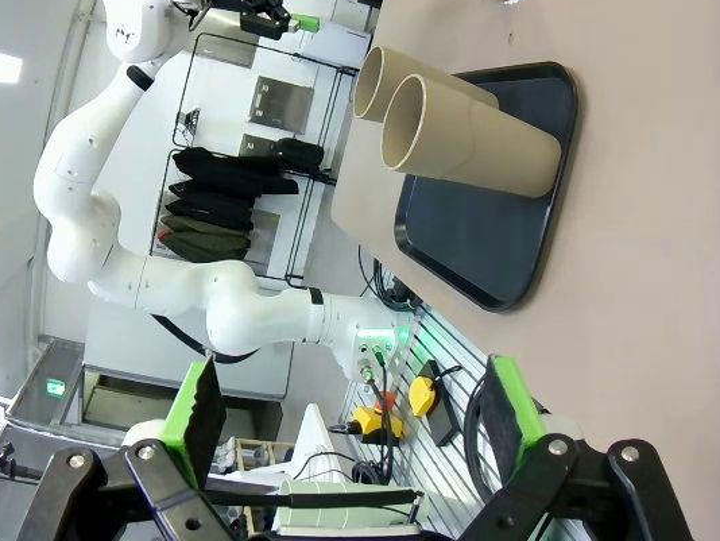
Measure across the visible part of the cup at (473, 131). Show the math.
Actual span ~ 7.4 cm
Edges: (463, 183), (479, 101)
Apparent span = sqrt((479 - 463)**2 + (183 - 101)**2) = 84 px
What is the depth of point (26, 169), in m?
3.413
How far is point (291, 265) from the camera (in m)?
4.448
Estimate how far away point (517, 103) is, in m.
0.516
